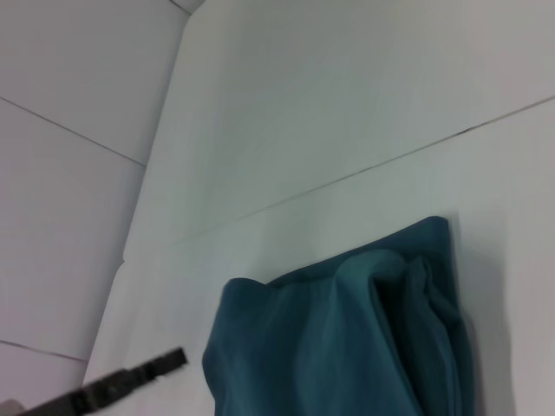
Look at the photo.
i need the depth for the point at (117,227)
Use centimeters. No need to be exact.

98 cm

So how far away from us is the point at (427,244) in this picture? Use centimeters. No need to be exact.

42 cm

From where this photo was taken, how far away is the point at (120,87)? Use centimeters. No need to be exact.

103 cm

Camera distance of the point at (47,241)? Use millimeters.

896 mm

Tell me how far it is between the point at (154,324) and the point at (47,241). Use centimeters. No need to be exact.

28 cm

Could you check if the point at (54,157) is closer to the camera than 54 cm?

no

